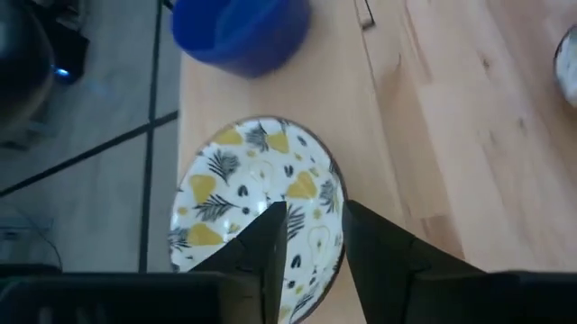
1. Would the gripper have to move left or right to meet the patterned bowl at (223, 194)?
Confirmed: left.
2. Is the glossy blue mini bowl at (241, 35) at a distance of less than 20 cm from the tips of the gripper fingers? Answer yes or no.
Yes
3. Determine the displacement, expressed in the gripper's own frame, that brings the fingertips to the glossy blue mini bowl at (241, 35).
You'd move 4.5 cm to the left, 7.1 cm up and 12.3 cm forward.
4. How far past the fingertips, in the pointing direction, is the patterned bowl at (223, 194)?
Roughly 8.6 cm ahead of the tips.
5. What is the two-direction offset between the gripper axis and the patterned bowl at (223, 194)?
Aligning the claw with the patterned bowl at (223, 194) in the gripper's frame takes 5.7 cm to the left and 3.3 cm down.
